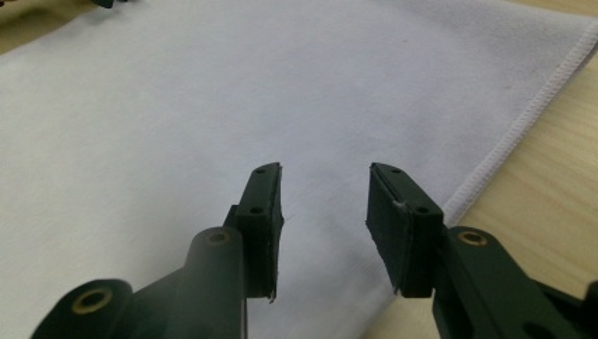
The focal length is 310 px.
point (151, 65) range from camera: 0.245 metres.
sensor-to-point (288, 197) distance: 0.163 metres.
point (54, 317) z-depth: 0.052 metres.
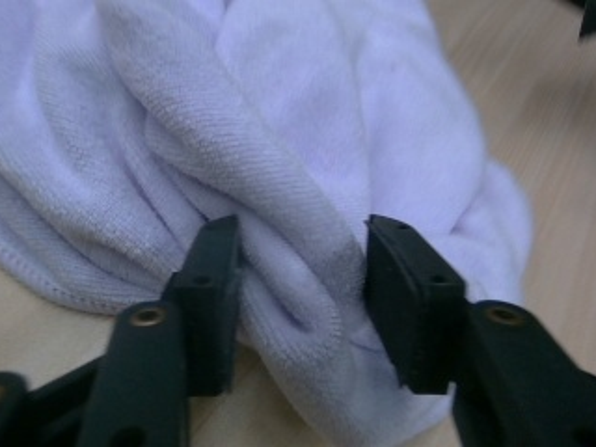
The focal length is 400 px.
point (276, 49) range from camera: 0.127 metres.
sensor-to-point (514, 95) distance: 0.297 metres.
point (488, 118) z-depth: 0.267 metres.
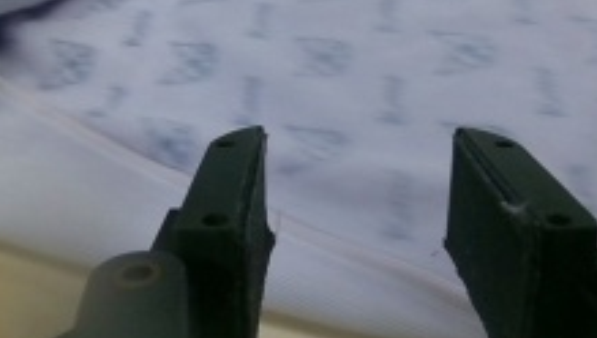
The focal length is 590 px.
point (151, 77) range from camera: 0.265 metres.
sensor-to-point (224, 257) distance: 0.074 metres.
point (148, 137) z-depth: 0.245 metres.
